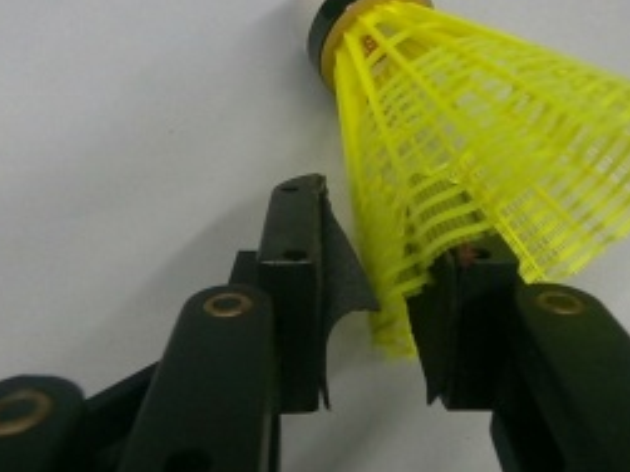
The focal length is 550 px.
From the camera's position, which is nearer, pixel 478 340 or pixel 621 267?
pixel 478 340

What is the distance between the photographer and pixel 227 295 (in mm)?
77

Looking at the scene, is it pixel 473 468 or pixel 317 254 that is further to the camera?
pixel 473 468

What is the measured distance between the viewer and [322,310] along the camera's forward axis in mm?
80

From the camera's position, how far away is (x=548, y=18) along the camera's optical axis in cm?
14.0

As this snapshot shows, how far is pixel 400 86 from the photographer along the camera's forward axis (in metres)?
0.086

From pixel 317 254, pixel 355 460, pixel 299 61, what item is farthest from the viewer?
pixel 299 61

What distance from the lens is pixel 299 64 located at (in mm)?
130

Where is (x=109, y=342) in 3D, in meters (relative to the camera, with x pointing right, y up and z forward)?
(-0.041, -0.022, 0.111)

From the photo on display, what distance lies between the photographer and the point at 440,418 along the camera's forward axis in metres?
0.112

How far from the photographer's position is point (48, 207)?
117mm

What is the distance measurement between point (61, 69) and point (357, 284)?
87 mm

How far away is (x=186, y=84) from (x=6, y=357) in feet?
0.227

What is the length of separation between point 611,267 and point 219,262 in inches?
3.52

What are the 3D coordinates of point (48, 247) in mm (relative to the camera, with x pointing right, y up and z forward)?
(-55, -2, 115)

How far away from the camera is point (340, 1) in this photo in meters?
0.098

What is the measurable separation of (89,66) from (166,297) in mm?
56

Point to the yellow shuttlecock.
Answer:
(505, 144)
